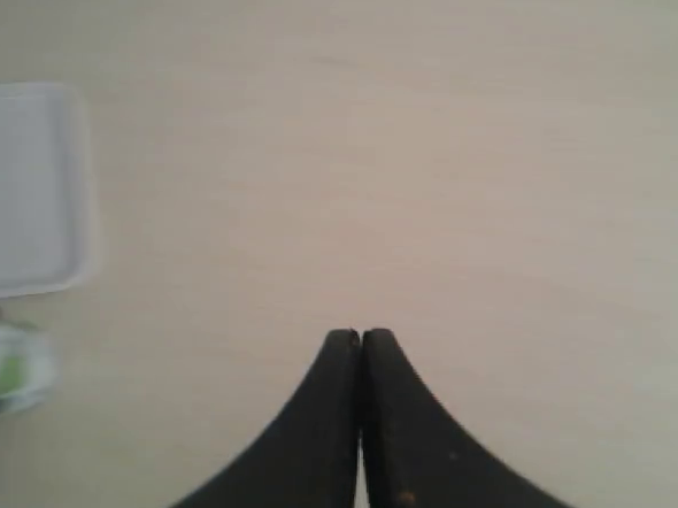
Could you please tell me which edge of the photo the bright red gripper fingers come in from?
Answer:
The gripper fingers are black rather than red, and they come in from the bottom edge.
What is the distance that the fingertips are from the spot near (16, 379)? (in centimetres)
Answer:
~36.7 cm
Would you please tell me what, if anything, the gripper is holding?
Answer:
Nothing that can be seen
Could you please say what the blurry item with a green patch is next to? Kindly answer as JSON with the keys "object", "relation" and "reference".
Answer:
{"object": "blurry item with a green patch", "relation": "next to", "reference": "white tray"}
